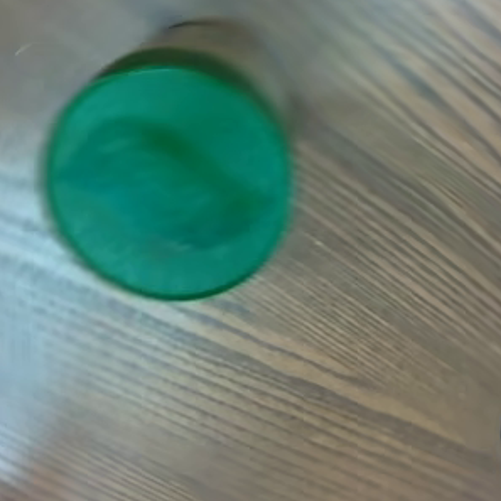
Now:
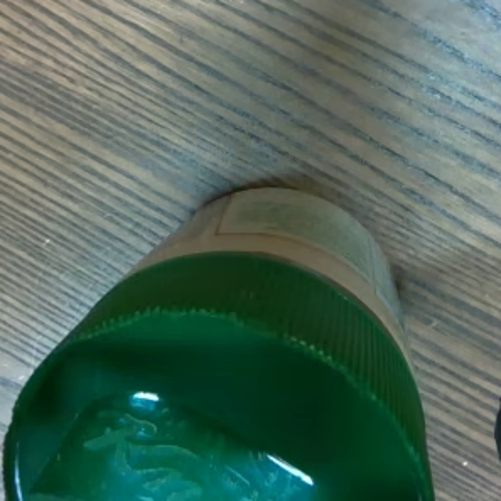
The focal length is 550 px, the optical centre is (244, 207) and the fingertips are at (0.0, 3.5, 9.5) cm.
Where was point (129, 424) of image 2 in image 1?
[127, 135]
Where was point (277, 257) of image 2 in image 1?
[212, 53]
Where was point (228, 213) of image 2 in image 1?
[178, 35]
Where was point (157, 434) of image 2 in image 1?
[145, 142]
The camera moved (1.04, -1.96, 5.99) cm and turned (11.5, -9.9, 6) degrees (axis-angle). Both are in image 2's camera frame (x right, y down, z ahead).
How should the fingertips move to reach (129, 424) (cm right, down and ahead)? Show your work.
Same point in image 1: (127, 135)
Lens distortion: small
Without the rotation = (127, 135) rotated by (-11.5, 9.9, -6) degrees = (223, 254)
Disparity in y = 254 - 424 = -170 px
Pixels from centre = 254 - 207 = 47 px
Depth = (focal length × move down - pixels from centre × move ahead) / disparity = (550 × (-1.96) - 47 × 5.99) / (-170) = (-1078 - 281.53) / (-170) = -1359.53 / (-170) = 8.0 cm
Right of the camera = (x - centre x) × depth / focal length = (129 - 244) × 8.0 / 550 = -1.7 cm
Down from the camera = (y - centre y) × depth / focal length = (424 - 207) × 8.0 / 550 = 3.2 cm
From the fingertips = (right, down, depth) - fingertips = (-1.7, 3.2, 8.0) - (0.0, 3.5, 9.5) = (-1.7, -0.3, -1.5) cm
Would closing now pinch that exact spot? yes
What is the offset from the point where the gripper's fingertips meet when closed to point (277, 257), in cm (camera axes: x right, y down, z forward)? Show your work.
Same point in image 1: (212, 53)
Lens distortion: small
Without the rotation = (212, 53) rotated by (-11.5, 9.9, -6) degrees = (297, 166)
Disparity in y = 166 - 257 = -91 px
Pixels from centre = 166 - 207 = -41 px
Depth = (focal length × move down - pixels from centre × move ahead) / disparity = (550 × (-1.96) - (-41) × 5.99) / (-91) = (-1078 - (-245.59)) / (-91) = -832.41 / (-91) = 9.1 cm
Right of the camera = (x - centre x) × depth / focal length = (277 - 244) × 9.1 / 550 = 0.5 cm
Down from the camera = (y - centre y) × depth / focal length = (257 - 207) × 9.1 / 550 = 0.8 cm
From the fingertips = (right, down, depth) - fingertips = (0.5, 0.8, 9.1) - (0.0, 3.5, 9.5) = (0.5, -2.7, -0.4) cm
Would closing now pinch that exact spot? no
